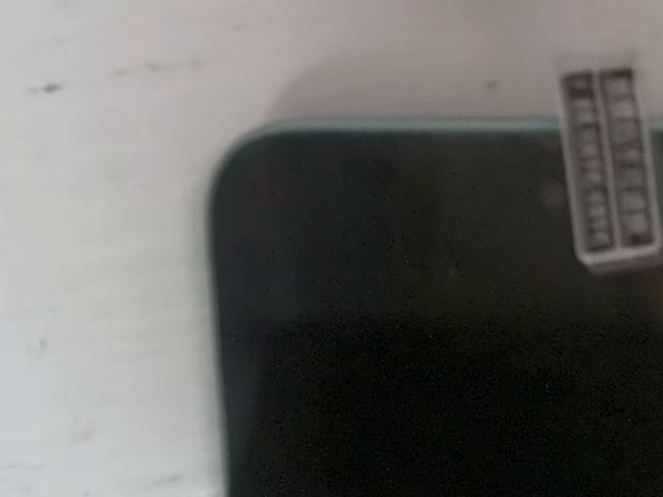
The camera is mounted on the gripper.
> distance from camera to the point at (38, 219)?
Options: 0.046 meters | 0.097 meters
0.097 meters
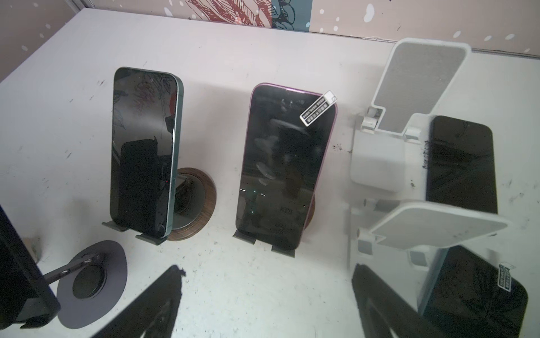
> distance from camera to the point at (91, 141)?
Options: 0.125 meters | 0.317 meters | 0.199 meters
0.317 meters
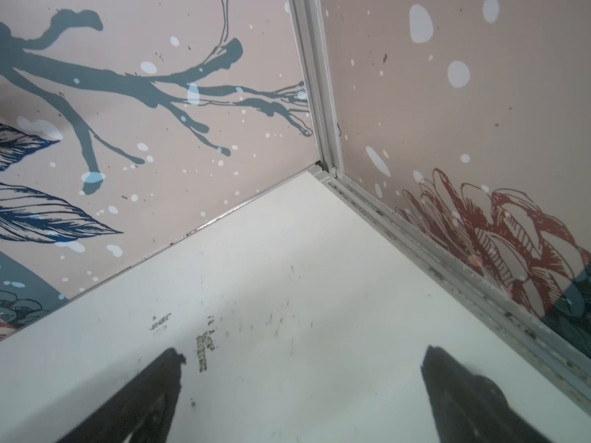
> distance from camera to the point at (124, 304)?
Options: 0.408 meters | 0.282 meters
0.408 meters
